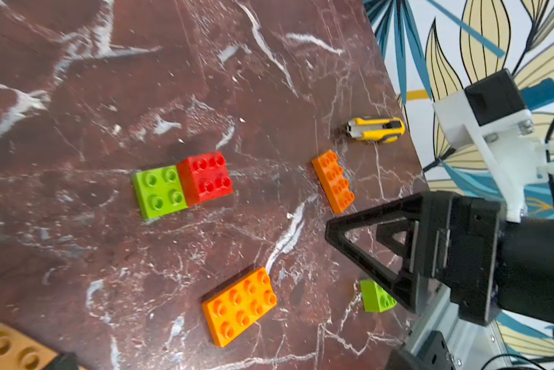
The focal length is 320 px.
If a crop mistakenly cut the lime green square brick at (158,188) out of the photo, which half was removed, right or left?
[A] right
[B] left

B

After img = np.flipud(img), which side of the lime green square brick at (158,188) is the orange oblong brick at (243,302) on, right or left?
[A] left
[B] right

B

Turn the image upside down: which of the orange oblong brick at (243,302) or the lime green square brick at (158,188) would now appear higher?
[A] the lime green square brick
[B] the orange oblong brick

B

